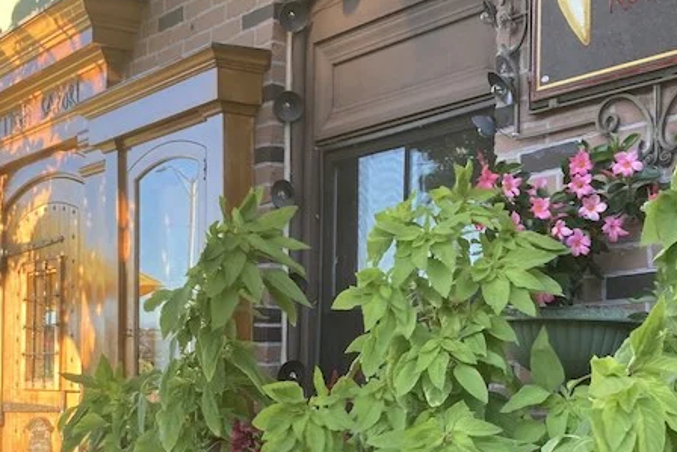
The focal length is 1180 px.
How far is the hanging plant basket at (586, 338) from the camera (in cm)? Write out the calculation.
Edges: (511, 321), (643, 320)
Physical span ≈ 33.7 cm
Apparent span = √((643 - 511)² + (321 - 320)²) = 132 px
Distance = focal length × physical span / apparent span = 1180 × 33.7 / 132 = 301.3 cm
